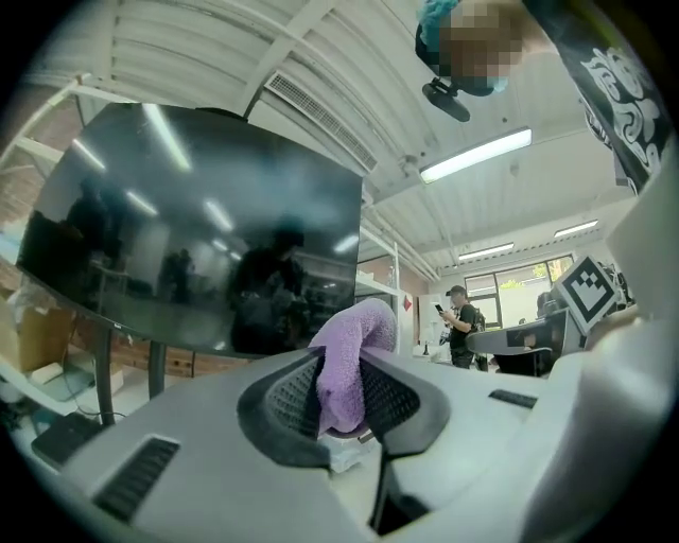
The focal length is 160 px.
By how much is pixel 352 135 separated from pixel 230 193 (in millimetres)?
1500

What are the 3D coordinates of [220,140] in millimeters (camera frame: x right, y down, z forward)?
(-379, -416, 356)

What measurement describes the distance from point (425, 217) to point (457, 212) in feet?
2.036

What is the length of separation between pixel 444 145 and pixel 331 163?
184.0 cm

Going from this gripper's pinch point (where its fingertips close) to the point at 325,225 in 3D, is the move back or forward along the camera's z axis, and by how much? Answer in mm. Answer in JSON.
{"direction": "forward", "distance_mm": 411}

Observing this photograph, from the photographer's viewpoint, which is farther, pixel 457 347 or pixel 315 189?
pixel 457 347

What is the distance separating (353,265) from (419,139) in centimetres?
191.9

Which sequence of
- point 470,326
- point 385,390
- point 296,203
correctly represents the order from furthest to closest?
point 470,326, point 296,203, point 385,390

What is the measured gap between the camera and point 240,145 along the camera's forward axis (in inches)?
15.44

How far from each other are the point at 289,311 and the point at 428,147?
224.3cm

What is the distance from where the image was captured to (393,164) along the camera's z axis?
5.860 feet

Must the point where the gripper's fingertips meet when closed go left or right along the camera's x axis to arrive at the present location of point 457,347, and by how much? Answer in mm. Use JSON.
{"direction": "right", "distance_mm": 1382}

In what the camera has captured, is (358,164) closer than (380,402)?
No

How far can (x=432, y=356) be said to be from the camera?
6.927 ft

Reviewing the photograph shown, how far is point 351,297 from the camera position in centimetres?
53.0

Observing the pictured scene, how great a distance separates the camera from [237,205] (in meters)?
0.379

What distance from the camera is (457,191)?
2.034m

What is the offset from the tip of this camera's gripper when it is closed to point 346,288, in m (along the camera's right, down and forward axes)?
(0.016, 0.008, 0.414)

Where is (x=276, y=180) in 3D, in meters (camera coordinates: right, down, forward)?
(-0.197, -0.282, 0.449)

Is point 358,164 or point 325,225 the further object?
point 358,164

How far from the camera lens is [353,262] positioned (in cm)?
55.7

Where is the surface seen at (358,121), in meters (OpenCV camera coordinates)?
(0.198, -1.565, 1.320)

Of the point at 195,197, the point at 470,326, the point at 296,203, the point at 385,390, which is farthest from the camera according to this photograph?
the point at 470,326

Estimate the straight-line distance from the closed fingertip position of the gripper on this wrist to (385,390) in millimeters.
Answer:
46

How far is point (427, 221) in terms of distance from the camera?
106.47 inches

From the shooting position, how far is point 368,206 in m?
2.125

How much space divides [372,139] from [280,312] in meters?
2.007
